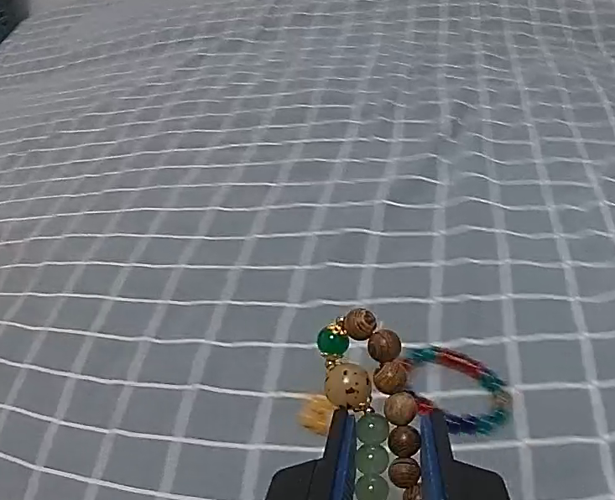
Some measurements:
Between the surface at (112, 85) and the surface at (539, 289), the greater distance from the camera belongs to the surface at (112, 85).
Seen from the camera, the surface at (29, 471) lies at a depth of 28.2 centimetres.
Of the surface at (362, 455) and the surface at (487, 88), the one in front from the camera's view is the surface at (362, 455).
